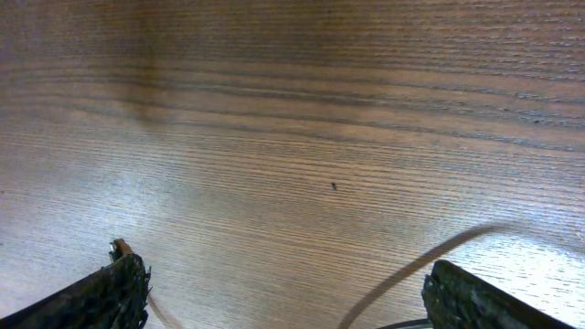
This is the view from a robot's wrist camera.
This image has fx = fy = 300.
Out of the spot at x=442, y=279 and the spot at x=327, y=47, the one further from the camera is the spot at x=327, y=47.
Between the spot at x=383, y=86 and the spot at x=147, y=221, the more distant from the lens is the spot at x=147, y=221.
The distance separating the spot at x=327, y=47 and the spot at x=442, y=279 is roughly one hundred eleven millimetres.
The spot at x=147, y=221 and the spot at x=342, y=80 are one hundred sixty-six millimetres apart.
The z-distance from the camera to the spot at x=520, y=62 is one hundred twenty-five millimetres.
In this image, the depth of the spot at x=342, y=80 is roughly one hundred forty-eight millimetres.
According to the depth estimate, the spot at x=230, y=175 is one hundred eighty-one millimetres from the camera.
